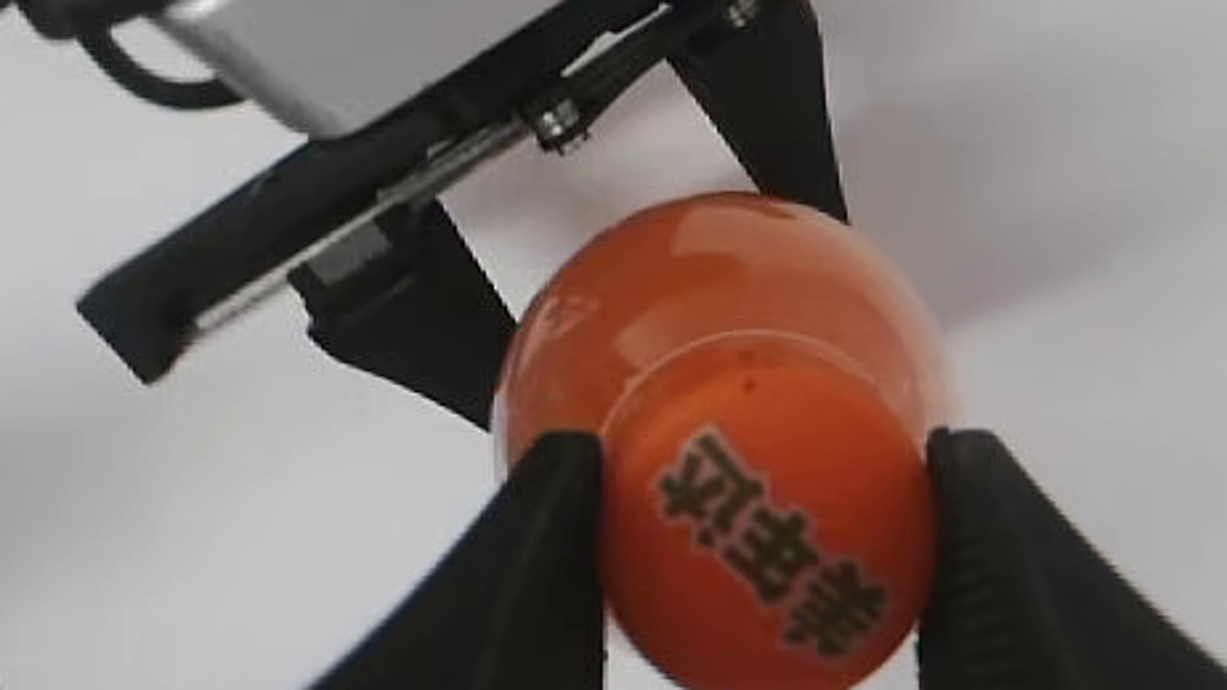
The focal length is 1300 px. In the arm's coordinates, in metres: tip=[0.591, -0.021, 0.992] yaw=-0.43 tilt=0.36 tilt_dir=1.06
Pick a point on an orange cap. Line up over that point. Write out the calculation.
Orange cap: pixel (763, 548)
Where the gripper would land: (768, 535)
Offset right in the picture ~ -0.001 m
Offset up in the picture ~ 0.003 m
Picture right, in the arm's axes = (cos(yaw), sin(yaw)) = (cos(-0.43), sin(-0.43)) = (0.909, -0.417)
Picture up, in the arm's axes = (-sin(yaw), cos(yaw)) = (0.417, 0.909)
Move = offset right * picture right + offset up * picture up = -0.001 * (0.909, -0.417) + 0.003 * (0.417, 0.909) = (0.000, 0.003) m
New position = tip + move = (0.591, -0.021) + (0.000, 0.003) = (0.591, -0.018) m
Length of the move = sqrt(0.000**2 + 0.003**2) = 0.003 m
Lined up already (within 0.02 m)? 0.003 < 0.02, so yes
